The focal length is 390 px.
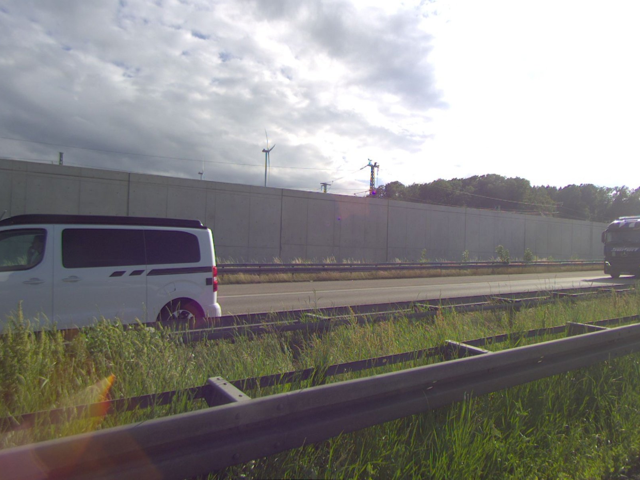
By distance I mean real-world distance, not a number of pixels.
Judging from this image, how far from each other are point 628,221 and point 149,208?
30791mm

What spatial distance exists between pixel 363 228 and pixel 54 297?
90.2 ft

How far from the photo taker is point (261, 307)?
6.92 m

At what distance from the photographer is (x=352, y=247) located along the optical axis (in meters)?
31.3

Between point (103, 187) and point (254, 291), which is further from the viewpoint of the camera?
point (103, 187)

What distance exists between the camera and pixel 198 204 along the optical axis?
24.4 m

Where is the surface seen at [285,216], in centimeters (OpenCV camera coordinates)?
(-246, -159, 2790)

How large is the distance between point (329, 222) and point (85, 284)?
24.9 m

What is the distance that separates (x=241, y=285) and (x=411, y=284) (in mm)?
12398

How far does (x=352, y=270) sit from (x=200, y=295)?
61.0 ft

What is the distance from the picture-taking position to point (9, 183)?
19.1 meters

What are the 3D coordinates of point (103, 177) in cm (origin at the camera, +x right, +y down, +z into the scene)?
(-1206, -339, 2143)

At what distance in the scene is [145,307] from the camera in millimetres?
5820

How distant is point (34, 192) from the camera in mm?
19645

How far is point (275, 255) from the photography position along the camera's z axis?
701cm

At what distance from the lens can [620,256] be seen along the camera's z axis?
27351 millimetres

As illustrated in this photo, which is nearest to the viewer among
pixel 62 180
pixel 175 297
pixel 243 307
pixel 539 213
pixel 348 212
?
pixel 175 297

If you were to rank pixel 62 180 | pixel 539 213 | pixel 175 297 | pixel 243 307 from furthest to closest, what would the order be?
pixel 539 213, pixel 62 180, pixel 243 307, pixel 175 297

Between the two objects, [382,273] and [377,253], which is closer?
[382,273]

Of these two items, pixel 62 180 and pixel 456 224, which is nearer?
pixel 62 180

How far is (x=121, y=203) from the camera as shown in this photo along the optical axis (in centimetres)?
2196

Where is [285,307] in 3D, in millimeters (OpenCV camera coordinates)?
(-626, 1190, 7199)

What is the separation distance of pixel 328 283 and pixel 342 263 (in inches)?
294
